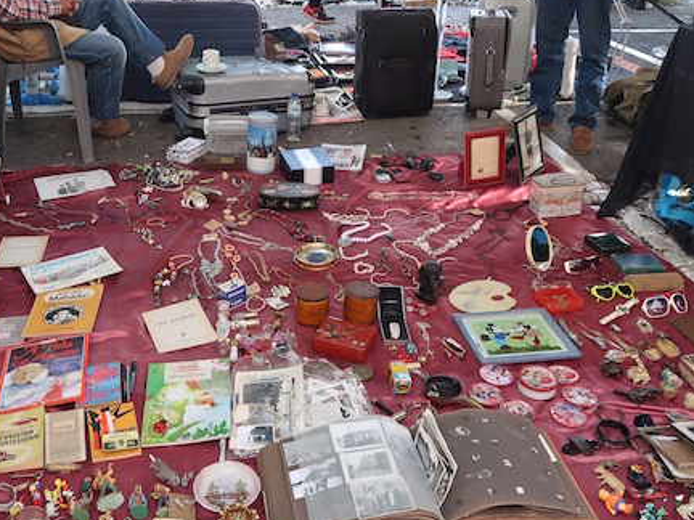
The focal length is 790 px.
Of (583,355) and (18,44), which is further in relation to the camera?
(18,44)

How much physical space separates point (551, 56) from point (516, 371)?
9.77 ft

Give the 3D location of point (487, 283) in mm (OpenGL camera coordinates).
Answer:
(627, -104, -3658)

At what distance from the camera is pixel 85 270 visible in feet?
11.7

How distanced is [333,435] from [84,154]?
121 inches

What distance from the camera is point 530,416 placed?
2.84 metres

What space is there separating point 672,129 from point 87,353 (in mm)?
3083

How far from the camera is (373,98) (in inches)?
223

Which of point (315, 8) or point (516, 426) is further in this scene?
point (315, 8)

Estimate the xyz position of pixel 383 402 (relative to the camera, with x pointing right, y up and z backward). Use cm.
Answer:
(12, -51, -287)

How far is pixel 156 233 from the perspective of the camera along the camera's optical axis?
3965 millimetres

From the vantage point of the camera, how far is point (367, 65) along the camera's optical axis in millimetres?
5535

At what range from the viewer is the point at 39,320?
3165 millimetres

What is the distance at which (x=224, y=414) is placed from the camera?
2713mm

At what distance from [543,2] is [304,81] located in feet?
5.39

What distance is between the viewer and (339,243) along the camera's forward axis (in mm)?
3972

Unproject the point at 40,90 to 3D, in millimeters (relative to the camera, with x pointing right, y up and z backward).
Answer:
(-2323, 1288, -5747)

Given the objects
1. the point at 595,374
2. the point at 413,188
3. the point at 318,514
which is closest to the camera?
the point at 318,514

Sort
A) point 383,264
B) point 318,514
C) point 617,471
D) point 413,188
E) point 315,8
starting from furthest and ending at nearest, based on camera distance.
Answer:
point 315,8
point 413,188
point 383,264
point 617,471
point 318,514

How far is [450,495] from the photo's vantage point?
2.36m

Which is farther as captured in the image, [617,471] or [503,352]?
[503,352]

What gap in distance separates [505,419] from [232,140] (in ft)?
9.24

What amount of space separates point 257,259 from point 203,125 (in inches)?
65.2
